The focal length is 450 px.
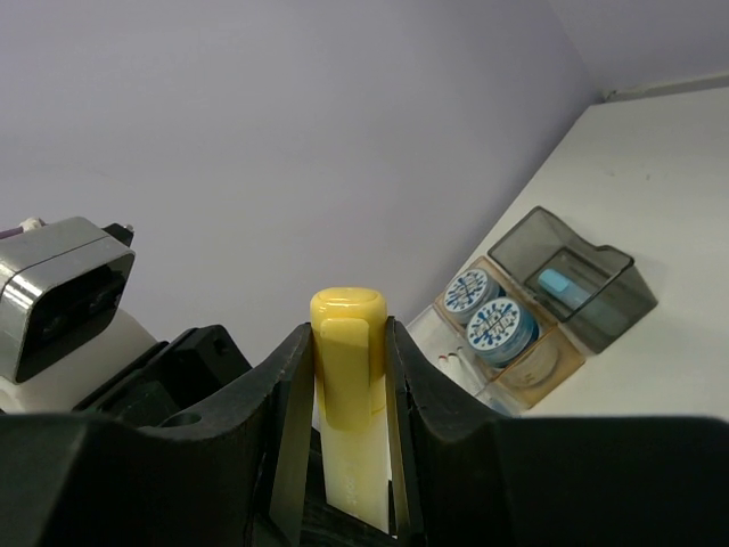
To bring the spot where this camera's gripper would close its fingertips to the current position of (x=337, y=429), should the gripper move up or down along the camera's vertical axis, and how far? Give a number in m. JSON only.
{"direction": "down", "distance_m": 0.032}

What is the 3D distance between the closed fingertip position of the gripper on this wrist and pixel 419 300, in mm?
529

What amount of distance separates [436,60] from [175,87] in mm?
330

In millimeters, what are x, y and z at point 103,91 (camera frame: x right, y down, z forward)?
(-275, -193, 464)

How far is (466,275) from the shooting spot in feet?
1.672

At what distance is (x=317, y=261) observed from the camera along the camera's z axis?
23.61 inches

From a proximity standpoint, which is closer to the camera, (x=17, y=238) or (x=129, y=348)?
(x=17, y=238)

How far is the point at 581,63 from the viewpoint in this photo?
0.679 meters

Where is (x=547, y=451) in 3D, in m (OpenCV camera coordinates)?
(0.013, 0.013, 0.032)

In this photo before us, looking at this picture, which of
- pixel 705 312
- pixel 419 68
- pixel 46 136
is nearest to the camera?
pixel 705 312

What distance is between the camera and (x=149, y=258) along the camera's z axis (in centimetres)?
52.2

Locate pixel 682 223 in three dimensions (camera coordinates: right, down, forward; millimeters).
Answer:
(310, -52, 437)

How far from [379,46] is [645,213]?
0.369 m

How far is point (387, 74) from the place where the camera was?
0.575 metres

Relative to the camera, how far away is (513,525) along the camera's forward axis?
0.030 metres

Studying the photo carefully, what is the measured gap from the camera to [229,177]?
533 millimetres

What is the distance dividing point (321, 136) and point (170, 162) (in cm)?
18.1

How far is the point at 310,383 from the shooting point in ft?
0.412

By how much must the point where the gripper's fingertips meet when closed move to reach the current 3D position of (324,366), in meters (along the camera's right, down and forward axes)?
(-0.008, 0.009, -0.009)

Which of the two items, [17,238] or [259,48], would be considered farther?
[259,48]

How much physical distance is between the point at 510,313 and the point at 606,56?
1.533 feet

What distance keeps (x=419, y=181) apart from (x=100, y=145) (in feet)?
1.274

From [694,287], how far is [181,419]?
0.446 m

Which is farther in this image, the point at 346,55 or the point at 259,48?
the point at 346,55

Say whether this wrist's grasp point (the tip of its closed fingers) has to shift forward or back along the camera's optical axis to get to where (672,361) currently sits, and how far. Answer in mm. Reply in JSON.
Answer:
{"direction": "forward", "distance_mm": 214}

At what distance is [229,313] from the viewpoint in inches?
22.55

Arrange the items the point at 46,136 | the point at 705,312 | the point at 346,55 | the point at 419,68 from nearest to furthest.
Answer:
the point at 705,312, the point at 46,136, the point at 346,55, the point at 419,68
